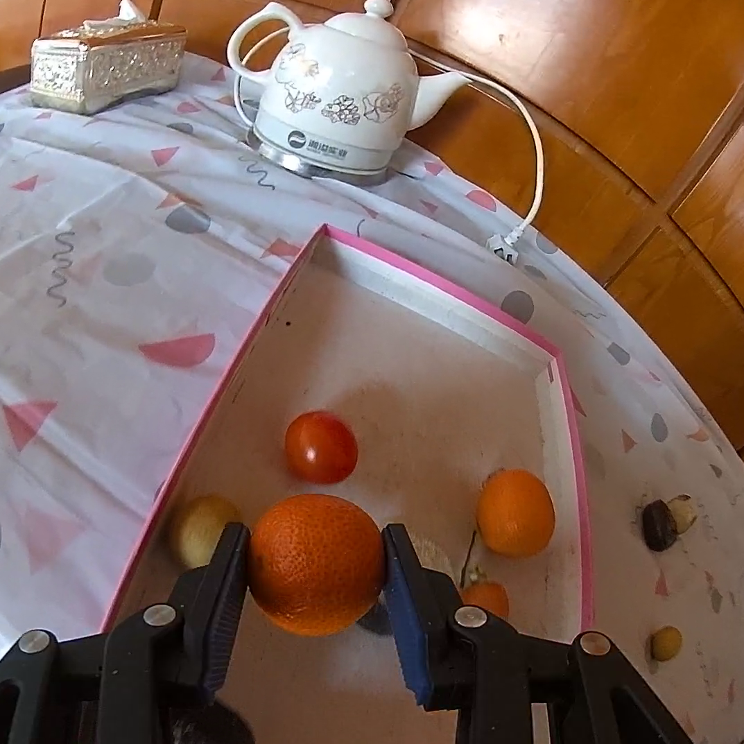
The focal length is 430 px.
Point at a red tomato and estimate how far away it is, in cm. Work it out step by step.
Position in the image: (322, 451)
Edges: (284, 447), (357, 447)
Size in the image = 357 − 284 = 73 px
Physical size ≈ 2.9 cm
Distance = focal length × physical size ÷ size in the image = 430 × 2.9 ÷ 73 = 17.1 cm
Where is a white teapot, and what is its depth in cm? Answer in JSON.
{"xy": [344, 93], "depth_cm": 28.7}
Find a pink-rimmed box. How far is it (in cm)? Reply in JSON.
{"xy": [448, 391], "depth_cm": 24.0}
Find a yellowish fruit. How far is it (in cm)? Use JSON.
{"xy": [198, 522], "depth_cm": 13.2}
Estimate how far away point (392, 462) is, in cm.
19.9
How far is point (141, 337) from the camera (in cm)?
19.5
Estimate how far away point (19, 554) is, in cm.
12.5
